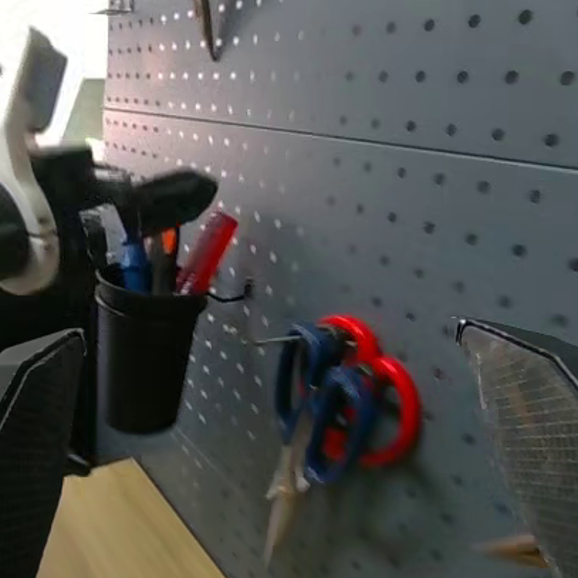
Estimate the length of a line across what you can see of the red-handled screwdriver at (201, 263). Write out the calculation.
Real size: about 6.1 cm
Edges: (188, 293), (225, 213)
Size in pixels = sqrt((225 - 188)^2 + (293 - 213)^2) = 88 px
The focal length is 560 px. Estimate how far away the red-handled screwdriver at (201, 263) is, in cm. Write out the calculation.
Depth = focal length * real size / size in pixels = 560 * 6.1 / 88 = 38.8 cm
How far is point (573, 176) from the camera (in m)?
0.220
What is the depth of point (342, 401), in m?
0.333
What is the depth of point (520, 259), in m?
0.243
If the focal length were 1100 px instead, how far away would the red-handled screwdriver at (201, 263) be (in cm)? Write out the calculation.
Depth = focal length * real size / size in pixels = 1100 * 6.1 / 88 = 76.2 cm
